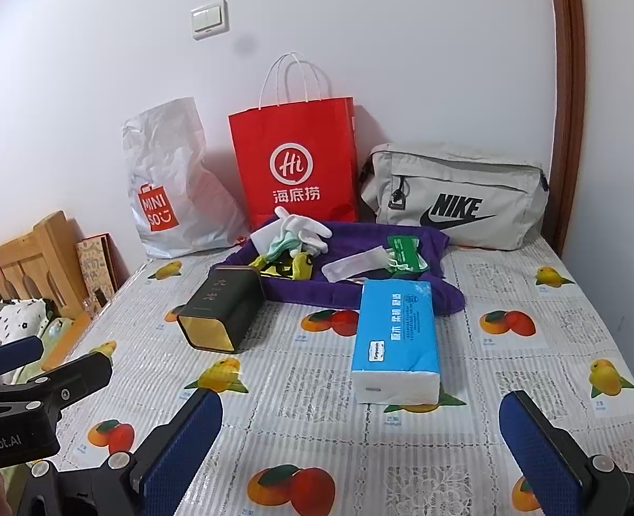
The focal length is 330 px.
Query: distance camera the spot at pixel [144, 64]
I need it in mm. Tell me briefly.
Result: Maybe 647 mm.
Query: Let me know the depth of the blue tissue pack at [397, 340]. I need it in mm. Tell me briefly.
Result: Looks like 317 mm.
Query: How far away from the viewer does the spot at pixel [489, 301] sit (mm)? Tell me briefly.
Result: Depth: 432 mm.
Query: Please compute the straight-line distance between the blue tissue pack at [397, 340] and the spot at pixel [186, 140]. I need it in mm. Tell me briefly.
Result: That's roughly 518 mm.
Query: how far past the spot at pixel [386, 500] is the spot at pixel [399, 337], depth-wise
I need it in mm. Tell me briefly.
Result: About 98 mm further away.
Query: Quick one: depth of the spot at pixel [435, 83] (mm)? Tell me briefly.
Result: I'd estimate 607 mm.
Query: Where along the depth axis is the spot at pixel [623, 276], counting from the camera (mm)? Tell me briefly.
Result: Its depth is about 422 mm.
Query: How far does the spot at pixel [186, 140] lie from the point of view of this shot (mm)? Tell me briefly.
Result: The depth is 563 mm.
